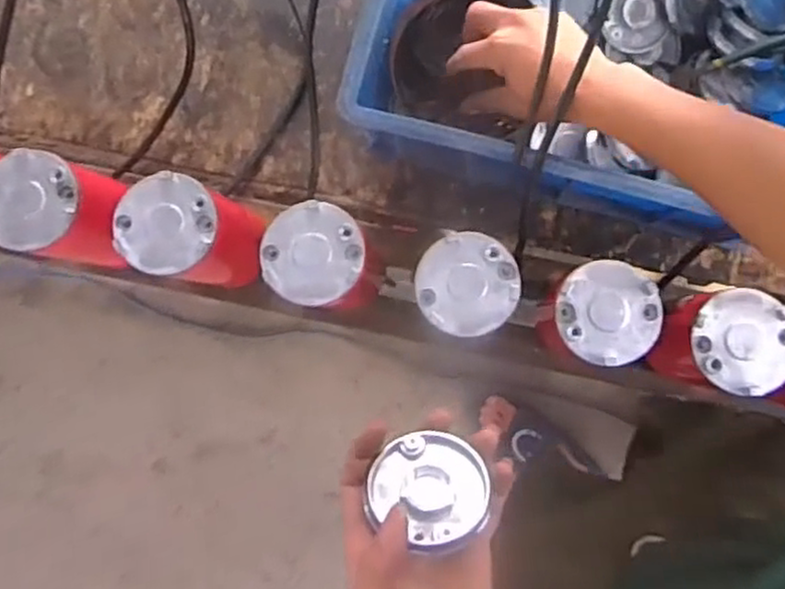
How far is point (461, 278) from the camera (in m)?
0.523
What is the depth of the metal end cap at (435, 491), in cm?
43.3
